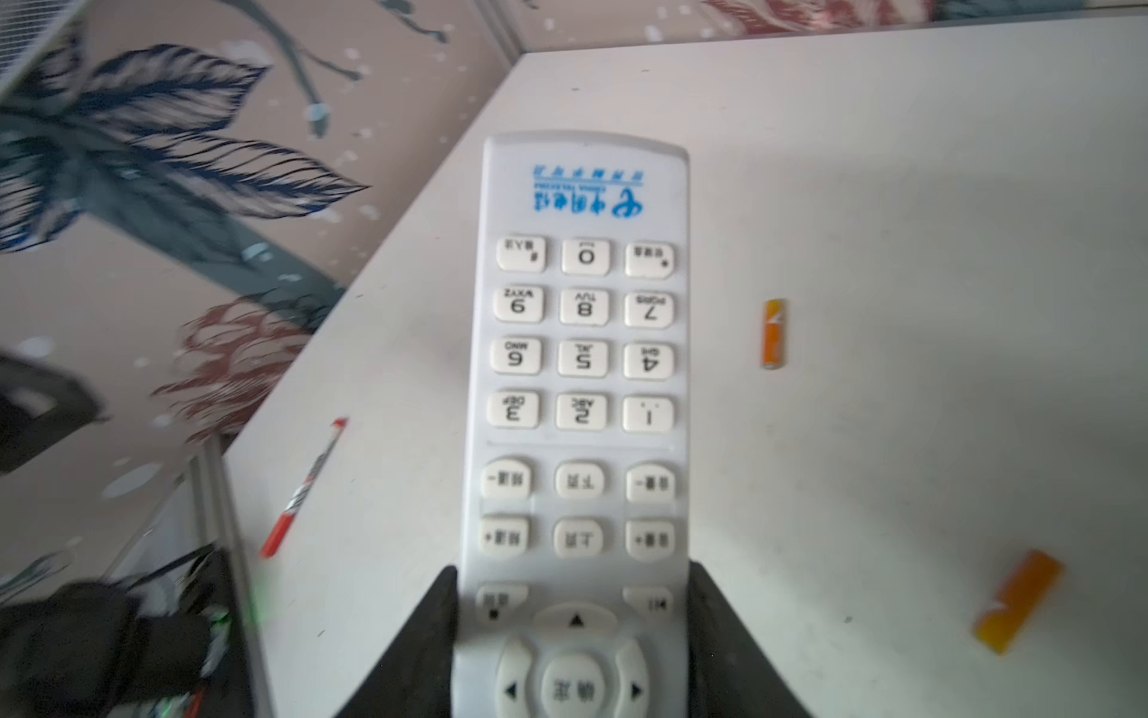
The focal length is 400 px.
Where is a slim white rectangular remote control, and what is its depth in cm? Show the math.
Position in the image: (576, 482)
Opposite edges: (468, 424), (688, 425)
Size in pixels = √((688 − 468)² + (425 − 424)²) = 220 px
True size ≈ 4.6 cm
Depth = focal length × true size ÷ size in pixels = 400 × 4.6 ÷ 220 = 8.4 cm
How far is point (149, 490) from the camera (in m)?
0.57
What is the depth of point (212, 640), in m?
0.37
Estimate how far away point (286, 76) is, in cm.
50.8
